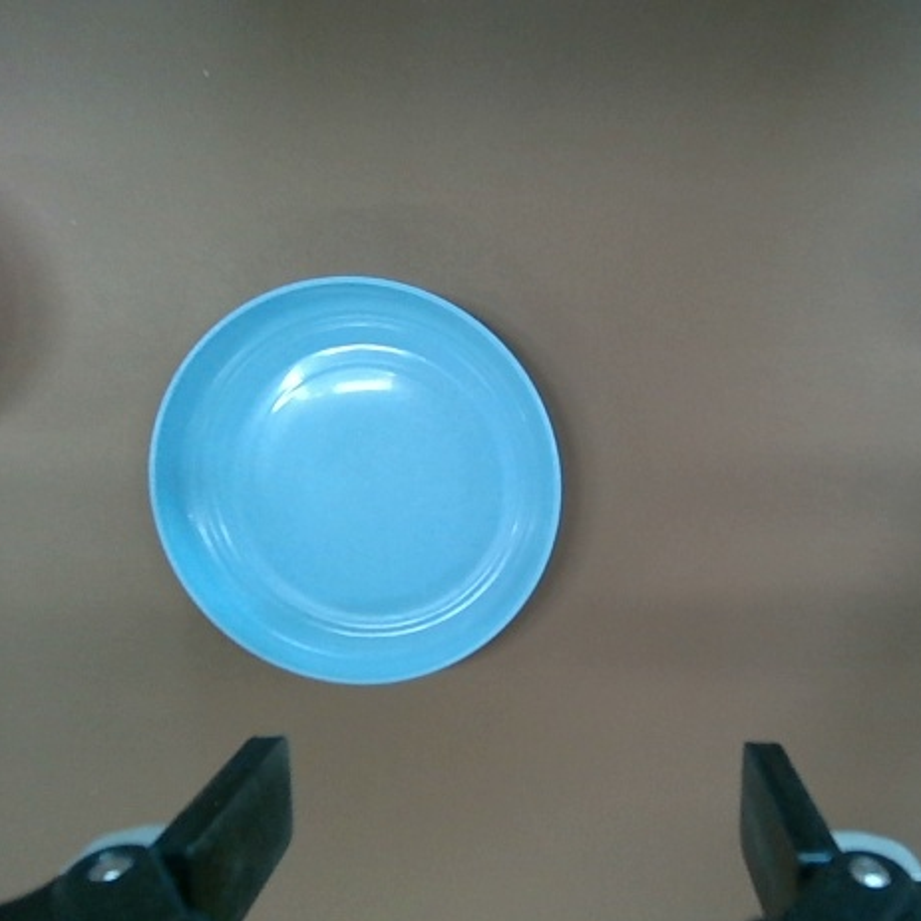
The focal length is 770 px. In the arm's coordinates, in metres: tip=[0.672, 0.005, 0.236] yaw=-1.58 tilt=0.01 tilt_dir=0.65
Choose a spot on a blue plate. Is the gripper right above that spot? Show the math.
Blue plate: at (355, 462)
Where the gripper would land: (551, 555)
Gap right in the picture ≈ -0.098 m
Gap up in the picture ≈ 0.046 m
Picture right, in the arm's axes = (cos(yaw), sin(yaw)) = (cos(-1.58), sin(-1.58)) = (-0.009, -1.000)
Picture up, in the arm's axes = (-sin(yaw), cos(yaw)) = (1.000, -0.009)
Move = gap right × picture right + gap up × picture up = -0.098 × (-0.009, -1.000) + 0.046 × (1.000, -0.009) = (0.047, 0.098) m
New position = tip + move = (0.672, 0.005) + (0.047, 0.098) = (0.719, 0.103) m
Length of the move = √(0.047² + 0.098²) = 0.109 m
Lined up (within 0.02 m)? 0.109 ≥ 0.02, so no
